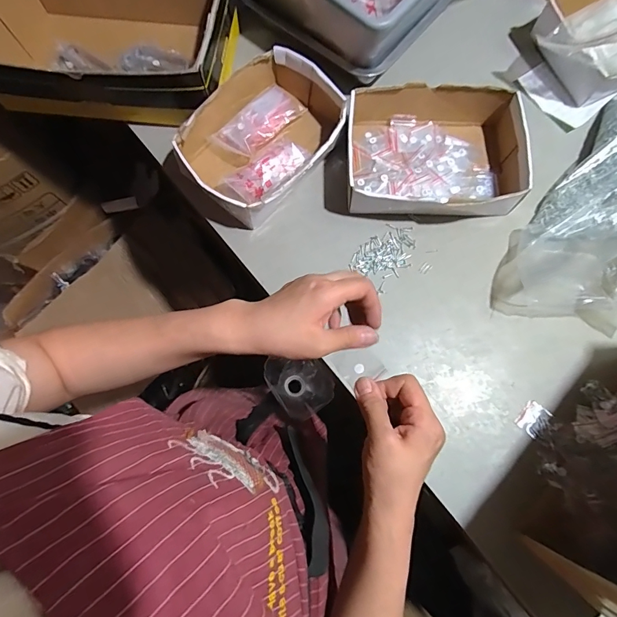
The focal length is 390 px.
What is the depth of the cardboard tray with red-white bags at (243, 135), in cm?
55.8
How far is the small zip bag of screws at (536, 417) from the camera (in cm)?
49.0
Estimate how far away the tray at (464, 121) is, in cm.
55.3
